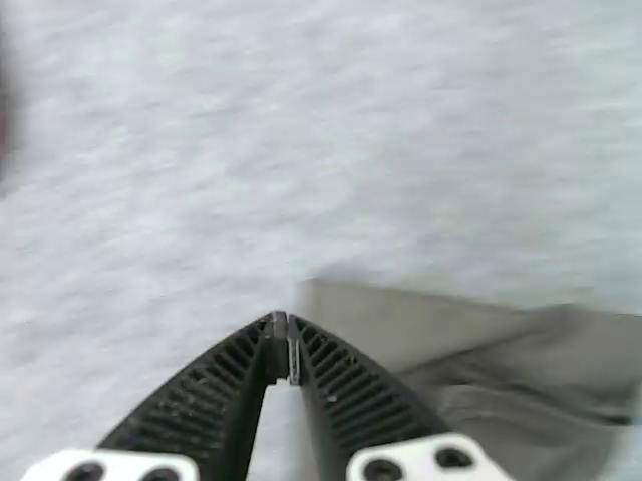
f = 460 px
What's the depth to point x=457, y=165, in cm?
About 24.0 cm
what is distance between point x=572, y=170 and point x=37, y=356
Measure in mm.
About 292 mm
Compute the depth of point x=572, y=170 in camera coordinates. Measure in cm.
About 24.6 cm
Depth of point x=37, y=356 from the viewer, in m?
About 0.228 m
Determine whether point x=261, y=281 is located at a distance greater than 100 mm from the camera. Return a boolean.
True
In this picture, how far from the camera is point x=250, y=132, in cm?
About 23.0 cm
